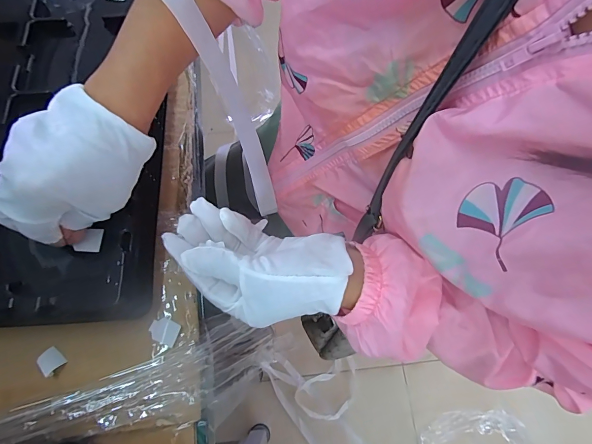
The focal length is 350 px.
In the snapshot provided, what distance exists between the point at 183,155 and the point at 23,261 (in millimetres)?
151

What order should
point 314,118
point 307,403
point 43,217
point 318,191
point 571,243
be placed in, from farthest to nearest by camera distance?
point 307,403
point 318,191
point 314,118
point 43,217
point 571,243

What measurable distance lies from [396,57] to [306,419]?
0.958m

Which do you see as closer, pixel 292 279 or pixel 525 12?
pixel 525 12

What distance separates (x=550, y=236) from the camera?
0.495ft

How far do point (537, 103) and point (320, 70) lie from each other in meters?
0.141

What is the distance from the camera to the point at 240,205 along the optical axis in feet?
2.039

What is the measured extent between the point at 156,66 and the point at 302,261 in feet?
0.532

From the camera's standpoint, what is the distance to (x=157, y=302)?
0.929 ft

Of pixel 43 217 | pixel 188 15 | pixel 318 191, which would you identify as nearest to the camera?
pixel 43 217

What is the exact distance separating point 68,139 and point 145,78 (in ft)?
0.199

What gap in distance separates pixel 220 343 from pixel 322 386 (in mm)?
749

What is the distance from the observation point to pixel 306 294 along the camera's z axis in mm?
234

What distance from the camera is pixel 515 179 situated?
0.565ft

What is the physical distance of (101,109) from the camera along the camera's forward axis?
0.701 feet

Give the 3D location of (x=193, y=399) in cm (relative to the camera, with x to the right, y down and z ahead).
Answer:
(-7.9, 13.6, 26.5)

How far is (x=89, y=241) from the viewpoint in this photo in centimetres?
26.5

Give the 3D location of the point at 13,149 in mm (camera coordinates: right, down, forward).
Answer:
(-175, -45, 215)

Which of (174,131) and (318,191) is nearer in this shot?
(174,131)

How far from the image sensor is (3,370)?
27.0 cm

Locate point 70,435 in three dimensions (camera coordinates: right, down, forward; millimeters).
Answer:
(-163, 155, 251)

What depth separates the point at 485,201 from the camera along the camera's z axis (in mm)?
184

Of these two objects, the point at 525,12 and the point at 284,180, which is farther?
the point at 284,180
